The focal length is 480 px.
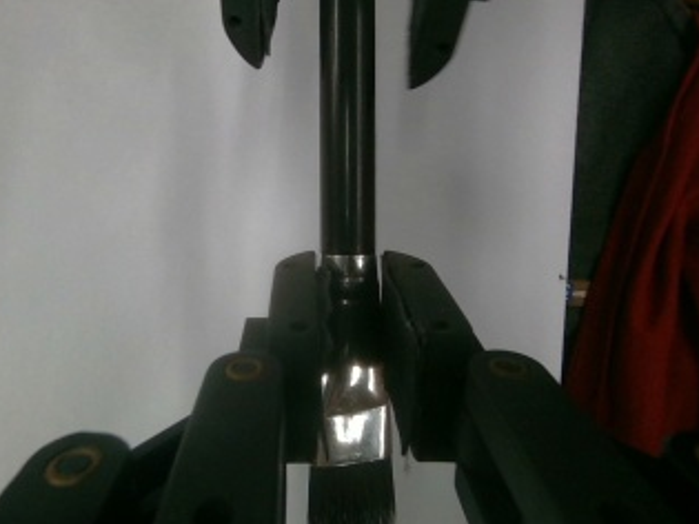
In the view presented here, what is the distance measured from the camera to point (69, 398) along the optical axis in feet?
0.456

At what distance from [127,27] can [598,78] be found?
0.242m

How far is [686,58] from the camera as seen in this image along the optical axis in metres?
0.277

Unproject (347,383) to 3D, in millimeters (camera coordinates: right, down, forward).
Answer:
(-1, 22, 88)

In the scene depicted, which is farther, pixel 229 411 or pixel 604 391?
pixel 604 391

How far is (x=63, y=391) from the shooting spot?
5.46 inches

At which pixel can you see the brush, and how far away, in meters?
[345,163], 0.084 meters

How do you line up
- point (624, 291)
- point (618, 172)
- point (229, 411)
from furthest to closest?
point (618, 172) > point (624, 291) > point (229, 411)

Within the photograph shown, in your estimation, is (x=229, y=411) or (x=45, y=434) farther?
(x=45, y=434)

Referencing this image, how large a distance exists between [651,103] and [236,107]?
0.760 feet

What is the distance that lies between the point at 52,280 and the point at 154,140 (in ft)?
0.182

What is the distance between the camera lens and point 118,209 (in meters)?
0.149

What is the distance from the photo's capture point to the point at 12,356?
13.6 centimetres

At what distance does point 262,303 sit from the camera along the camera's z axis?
0.156 m

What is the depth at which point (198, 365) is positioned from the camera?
14.9cm

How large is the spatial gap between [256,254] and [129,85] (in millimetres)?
71

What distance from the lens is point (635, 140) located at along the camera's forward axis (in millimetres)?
269

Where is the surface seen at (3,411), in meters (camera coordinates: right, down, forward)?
(-0.104, 0.045, 0.134)
